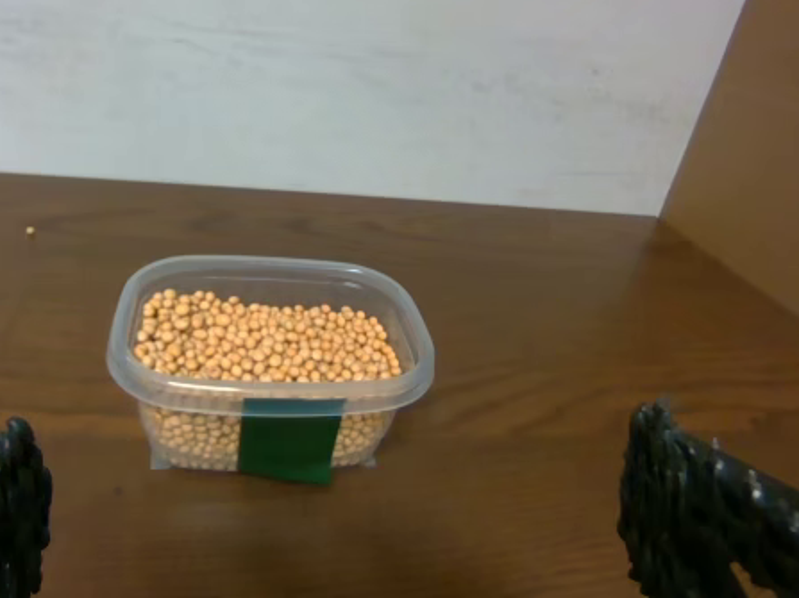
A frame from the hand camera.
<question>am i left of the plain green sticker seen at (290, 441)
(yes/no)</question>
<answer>No.</answer>
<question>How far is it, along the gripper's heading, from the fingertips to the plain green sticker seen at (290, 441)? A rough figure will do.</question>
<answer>Something like 0.15 m.</answer>
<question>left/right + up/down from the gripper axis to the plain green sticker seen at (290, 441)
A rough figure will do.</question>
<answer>The gripper should go 0.02 m left and 0.12 m down.</answer>
